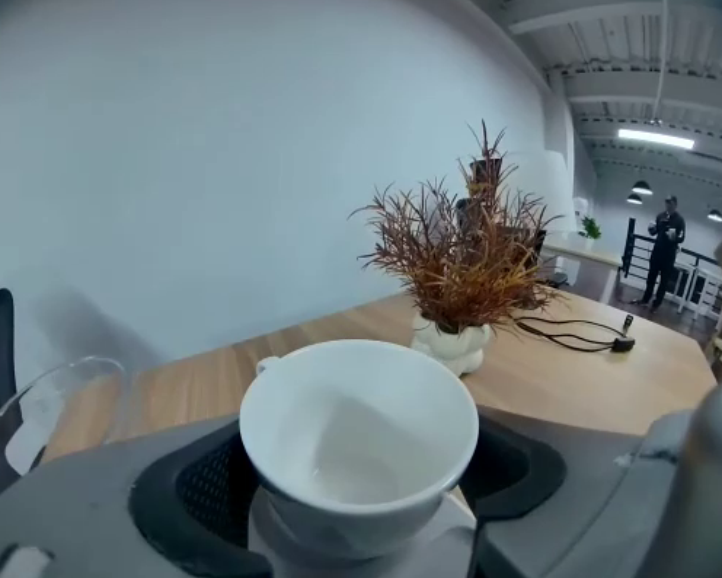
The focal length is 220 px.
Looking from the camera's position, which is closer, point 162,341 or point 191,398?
point 191,398

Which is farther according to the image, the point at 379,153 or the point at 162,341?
the point at 379,153

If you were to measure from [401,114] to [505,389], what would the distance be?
105.3 centimetres

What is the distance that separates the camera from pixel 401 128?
0.82m

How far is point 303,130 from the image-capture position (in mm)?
676

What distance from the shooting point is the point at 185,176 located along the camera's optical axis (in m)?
0.56

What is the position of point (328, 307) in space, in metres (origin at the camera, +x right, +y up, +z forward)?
(-0.132, -0.077, 0.877)

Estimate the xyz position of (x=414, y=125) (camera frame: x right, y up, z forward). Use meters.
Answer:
(0.242, 0.731, 0.846)

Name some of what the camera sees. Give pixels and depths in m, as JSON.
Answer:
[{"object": "empty white cup", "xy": [360, 431], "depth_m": 0.103}]

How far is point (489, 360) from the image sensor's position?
30.8cm

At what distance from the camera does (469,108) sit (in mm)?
959

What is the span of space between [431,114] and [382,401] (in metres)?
1.22

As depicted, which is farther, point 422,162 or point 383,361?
point 422,162

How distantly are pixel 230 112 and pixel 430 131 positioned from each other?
33.07 inches

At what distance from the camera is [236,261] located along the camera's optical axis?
2.254 ft

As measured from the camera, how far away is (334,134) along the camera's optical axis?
72.3 centimetres

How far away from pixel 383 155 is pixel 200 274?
833mm

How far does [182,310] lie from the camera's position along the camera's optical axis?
640mm
